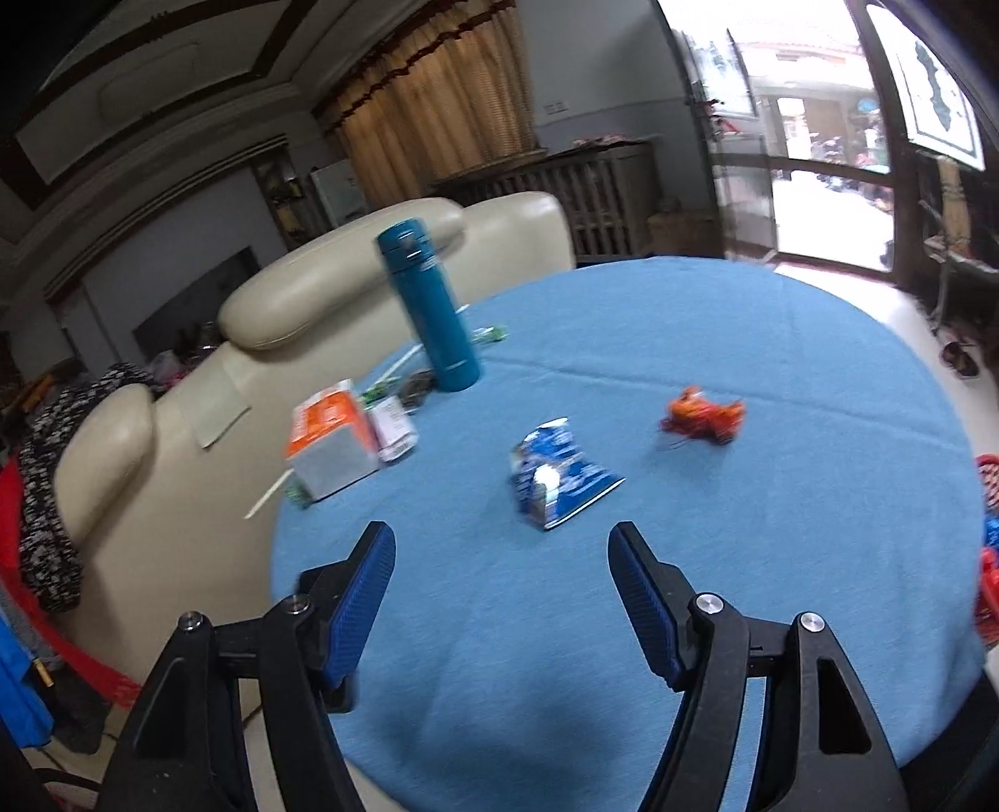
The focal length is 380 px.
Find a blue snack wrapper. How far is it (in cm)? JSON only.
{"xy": [556, 480], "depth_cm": 30.7}
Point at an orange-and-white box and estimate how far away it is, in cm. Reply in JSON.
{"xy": [334, 446], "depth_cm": 38.6}
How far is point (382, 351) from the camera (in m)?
0.69
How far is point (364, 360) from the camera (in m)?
0.67
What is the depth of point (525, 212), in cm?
85.8
